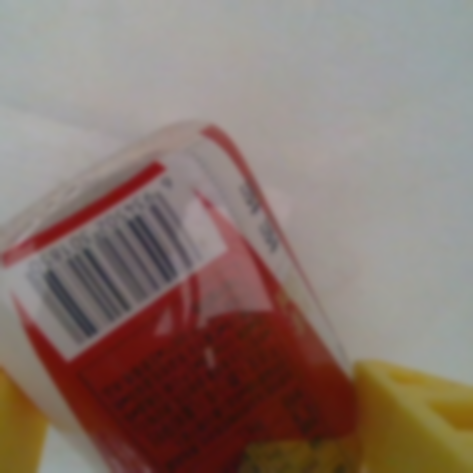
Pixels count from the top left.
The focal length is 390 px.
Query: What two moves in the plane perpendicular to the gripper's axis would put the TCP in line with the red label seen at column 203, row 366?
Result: 0.0 inches right; 0.7 inches up
